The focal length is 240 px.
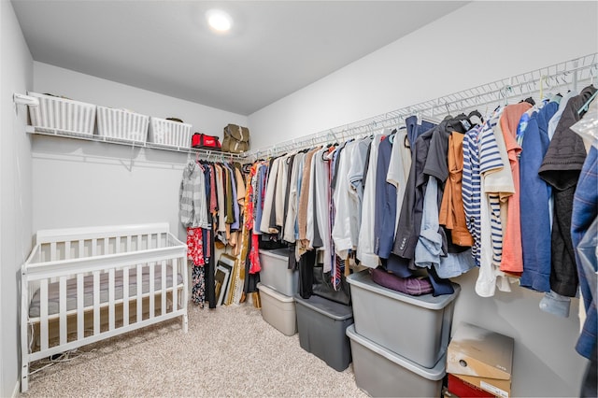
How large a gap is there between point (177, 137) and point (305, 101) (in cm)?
140

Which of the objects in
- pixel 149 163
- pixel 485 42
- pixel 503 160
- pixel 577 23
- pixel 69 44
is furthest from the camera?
pixel 149 163

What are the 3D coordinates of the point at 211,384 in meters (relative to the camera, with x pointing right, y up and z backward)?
(-0.56, -1.18, -1.55)

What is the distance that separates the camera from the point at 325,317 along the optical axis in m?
1.72

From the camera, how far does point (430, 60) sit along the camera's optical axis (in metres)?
1.67

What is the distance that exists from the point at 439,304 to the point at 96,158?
9.90 ft

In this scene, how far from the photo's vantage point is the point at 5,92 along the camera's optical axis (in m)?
1.30

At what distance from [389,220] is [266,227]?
1.15 meters

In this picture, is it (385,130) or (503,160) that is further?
(385,130)

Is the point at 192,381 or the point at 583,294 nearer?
the point at 583,294

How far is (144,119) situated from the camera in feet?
7.70

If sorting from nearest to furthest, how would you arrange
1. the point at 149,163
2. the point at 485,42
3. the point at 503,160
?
the point at 503,160, the point at 485,42, the point at 149,163

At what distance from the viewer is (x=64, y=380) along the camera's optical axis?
61.6 inches

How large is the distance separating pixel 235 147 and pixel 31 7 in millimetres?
1878

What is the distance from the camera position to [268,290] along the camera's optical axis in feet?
7.35

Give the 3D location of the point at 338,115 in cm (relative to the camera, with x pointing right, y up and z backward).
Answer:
(37, 77, -224)

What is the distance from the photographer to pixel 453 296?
4.34 ft

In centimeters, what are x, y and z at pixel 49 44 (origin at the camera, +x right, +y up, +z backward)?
(-192, 119, -187)

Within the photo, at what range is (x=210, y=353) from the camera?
1852 millimetres

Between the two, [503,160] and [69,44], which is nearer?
[503,160]

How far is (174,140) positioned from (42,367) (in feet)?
6.62

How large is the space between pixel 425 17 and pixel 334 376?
8.08ft

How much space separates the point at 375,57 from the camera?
6.46 ft
